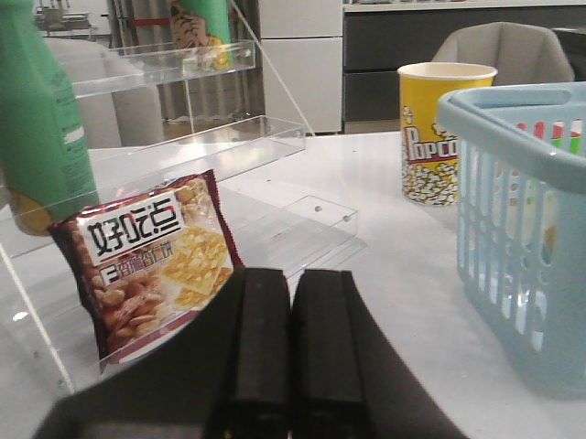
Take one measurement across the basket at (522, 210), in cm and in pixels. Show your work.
Real span ~ 23.9 cm
Edges: (511, 86), (511, 358)
Apparent span = 358 - 86 = 272 px
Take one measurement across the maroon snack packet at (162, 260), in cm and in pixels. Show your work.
Real span ~ 13.4 cm
Edges: (78, 294), (231, 234)
Apparent span = sqrt((231 - 78)**2 + (294 - 234)**2) = 164 px
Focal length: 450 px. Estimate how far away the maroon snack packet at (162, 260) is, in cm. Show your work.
Distance = focal length * real span / apparent span = 450 * 13.4 / 164 = 36.8 cm
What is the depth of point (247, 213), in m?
0.613
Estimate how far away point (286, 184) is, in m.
0.704
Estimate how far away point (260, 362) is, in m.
0.078
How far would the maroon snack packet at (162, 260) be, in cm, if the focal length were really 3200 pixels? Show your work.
Distance = focal length * real span / apparent span = 3200 * 13.4 / 164 = 261.5 cm
